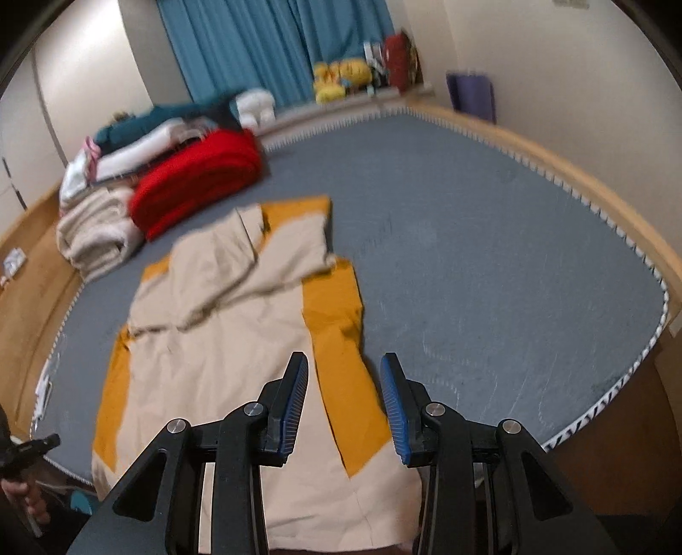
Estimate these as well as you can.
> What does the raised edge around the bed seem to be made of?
It seems to be made of light brown wood.
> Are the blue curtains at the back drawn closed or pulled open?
Drawn closed
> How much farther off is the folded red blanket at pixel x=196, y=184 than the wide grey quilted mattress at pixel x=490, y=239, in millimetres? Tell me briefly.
386 mm.
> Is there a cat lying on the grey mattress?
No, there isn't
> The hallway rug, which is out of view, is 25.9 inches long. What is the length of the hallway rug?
25.9 inches
